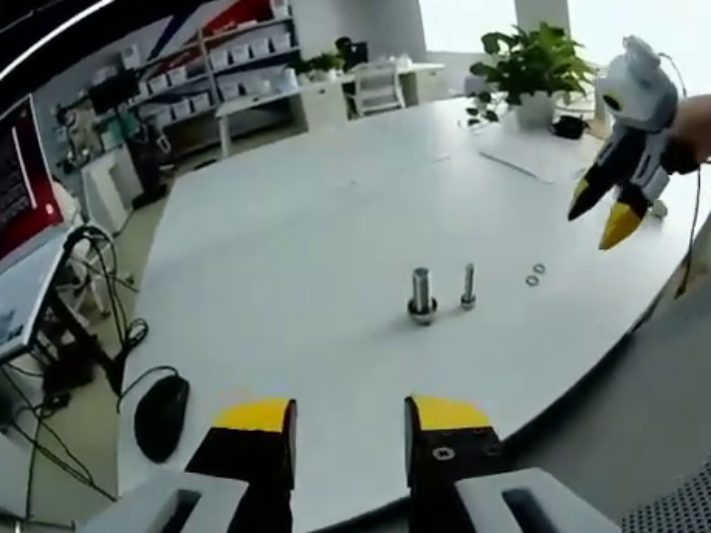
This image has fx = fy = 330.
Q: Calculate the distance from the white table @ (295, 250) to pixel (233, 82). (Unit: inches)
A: 194.0 in
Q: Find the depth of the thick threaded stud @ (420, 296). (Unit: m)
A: 0.360 m
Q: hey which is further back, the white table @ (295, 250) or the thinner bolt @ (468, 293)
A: the white table
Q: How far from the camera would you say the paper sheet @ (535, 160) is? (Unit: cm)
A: 68.5 cm
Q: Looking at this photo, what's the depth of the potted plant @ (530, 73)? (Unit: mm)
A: 763 mm
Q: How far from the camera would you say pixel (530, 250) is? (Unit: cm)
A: 44.0 cm
